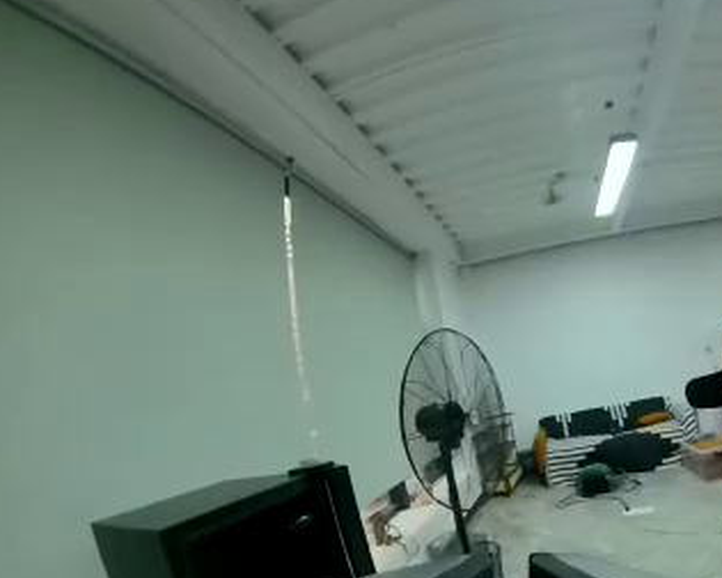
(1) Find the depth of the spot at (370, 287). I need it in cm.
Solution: Somewhere near 256.4cm.
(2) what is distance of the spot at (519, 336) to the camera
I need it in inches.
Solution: Depth: 143.4in.
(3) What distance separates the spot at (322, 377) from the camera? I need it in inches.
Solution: 72.5in from the camera.
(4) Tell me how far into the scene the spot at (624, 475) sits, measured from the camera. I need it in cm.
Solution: The spot at (624, 475) sits about 212.1cm away.
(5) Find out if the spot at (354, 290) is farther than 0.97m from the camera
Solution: yes
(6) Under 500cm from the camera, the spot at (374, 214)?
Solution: yes
